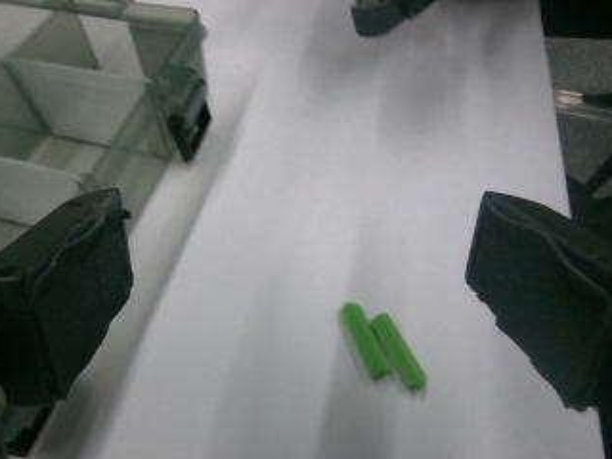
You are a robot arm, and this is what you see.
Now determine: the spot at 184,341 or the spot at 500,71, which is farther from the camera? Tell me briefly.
The spot at 500,71, I'd say.
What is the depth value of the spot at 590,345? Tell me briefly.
Maybe 6.9 centimeters.
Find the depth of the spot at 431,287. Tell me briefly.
Approximately 15.4 centimeters.
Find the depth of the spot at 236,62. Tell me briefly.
Somewhere near 22.3 centimeters.
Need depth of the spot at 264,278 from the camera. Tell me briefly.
Roughly 15.2 centimeters from the viewpoint.
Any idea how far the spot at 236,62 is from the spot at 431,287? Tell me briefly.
That's roughly 15.6 centimeters.
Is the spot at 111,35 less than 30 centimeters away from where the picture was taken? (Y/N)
Y.
